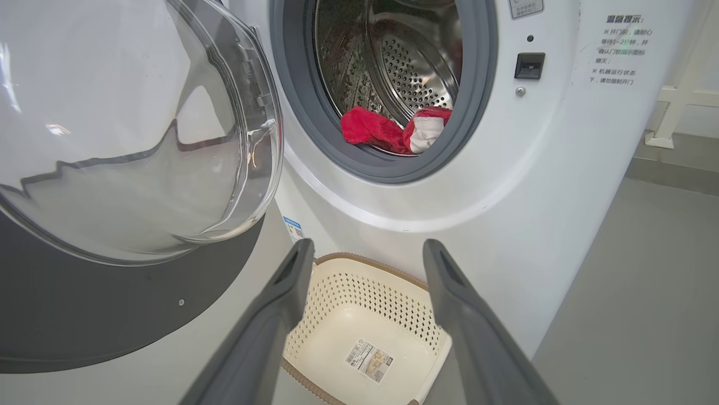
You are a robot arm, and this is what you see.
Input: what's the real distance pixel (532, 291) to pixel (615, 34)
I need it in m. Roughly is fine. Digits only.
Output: 0.30
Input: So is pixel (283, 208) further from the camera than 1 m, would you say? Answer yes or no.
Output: no
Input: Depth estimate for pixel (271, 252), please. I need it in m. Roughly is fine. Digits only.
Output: 0.81
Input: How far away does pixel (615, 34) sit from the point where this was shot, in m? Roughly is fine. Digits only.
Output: 0.19
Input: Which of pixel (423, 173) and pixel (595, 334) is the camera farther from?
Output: pixel (595, 334)
